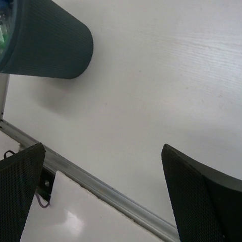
1. Find the distance between the spot at pixel (214,213) and the camera. (in cm)
~7.5 cm
2. From where the camera stands, is the spot at pixel (38,201) or the metal rail located at (112,193) closer?
the metal rail located at (112,193)
3. camera to the bin located at (45,46) longer than camera to the spot at pixel (148,155)? Yes or no?
no
4. Depth reading at the spot at pixel (30,168) (cm)?
~12.0 cm
5. Say how far the spot at pixel (140,66) is from the bin located at (45,46). (in cm)
~21.5 cm
6. What's the camera depth reading for the spot at pixel (26,49) (cm)?
~35.2 cm
